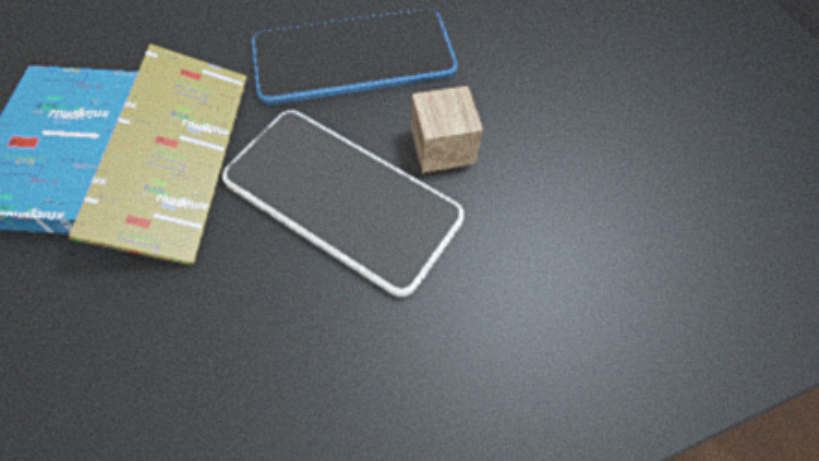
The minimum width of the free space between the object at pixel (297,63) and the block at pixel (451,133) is 1.7 in.
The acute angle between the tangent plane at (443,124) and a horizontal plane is 0°.
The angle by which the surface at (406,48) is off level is 0°.
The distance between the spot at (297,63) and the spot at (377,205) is 5.7 in.
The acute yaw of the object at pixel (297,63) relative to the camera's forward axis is 75°.
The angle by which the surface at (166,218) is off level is 24°.
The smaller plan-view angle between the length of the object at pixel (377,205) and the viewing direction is 58°.
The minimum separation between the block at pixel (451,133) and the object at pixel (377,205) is 0.5 in.
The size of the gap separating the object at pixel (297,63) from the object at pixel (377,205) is 0.5 in.
